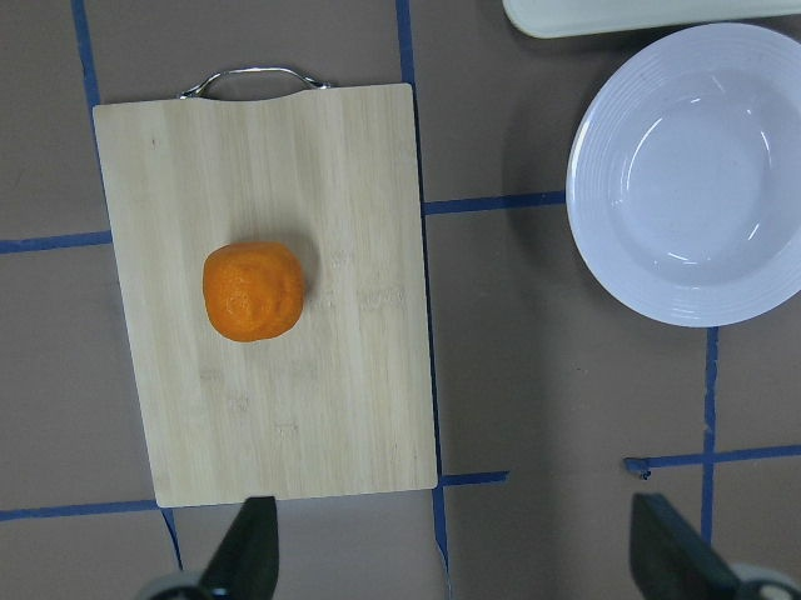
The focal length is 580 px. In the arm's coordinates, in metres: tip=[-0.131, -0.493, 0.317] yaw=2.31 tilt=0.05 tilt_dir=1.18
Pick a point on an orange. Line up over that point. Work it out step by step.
Orange: pixel (252, 278)
Where the gripper would land: (413, 312)
Gap right in the picture ≈ -0.112 m
Gap up in the picture ≈ 0.039 m
Picture right, in the arm's axes = (cos(yaw), sin(yaw)) = (cos(2.31), sin(2.31)) = (-0.674, 0.739)
Picture up, in the arm's axes = (-sin(yaw), cos(yaw)) = (-0.739, -0.674)
Move = gap right * picture right + gap up * picture up = -0.112 * (-0.674, 0.739) + 0.039 * (-0.739, -0.674) = (0.047, -0.109) m
Goal = tip + move = (-0.131, -0.493) + (0.047, -0.109) = (-0.084, -0.602) m
Length of the move = sqrt(0.047^2 + (-0.109)^2) = 0.119 m
Lined up before the move (within 0.02 m)? 0.119 >= 0.02, so no
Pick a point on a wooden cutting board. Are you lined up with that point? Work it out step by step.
Wooden cutting board: pixel (313, 411)
Where the gripper would land: (413, 312)
Gap right in the picture ≈ -0.085 m
Gap up in the picture ≈ -0.083 m
Picture right, in the arm's axes = (cos(yaw), sin(yaw)) = (cos(2.31), sin(2.31)) = (-0.674, 0.739)
Picture up, in the arm's axes = (-sin(yaw), cos(yaw)) = (-0.739, -0.674)
Move = gap right * picture right + gap up * picture up = -0.085 * (-0.674, 0.739) + (-0.083) * (-0.739, -0.674) = (0.119, -0.007) m
Goal = tip + move = (-0.131, -0.493) + (0.119, -0.007) = (-0.012, -0.500) m
Length of the move = sqrt(0.119^2 + (-0.007)^2) = 0.119 m
Lined up (within 0.02 m)? 0.119 >= 0.02, so no
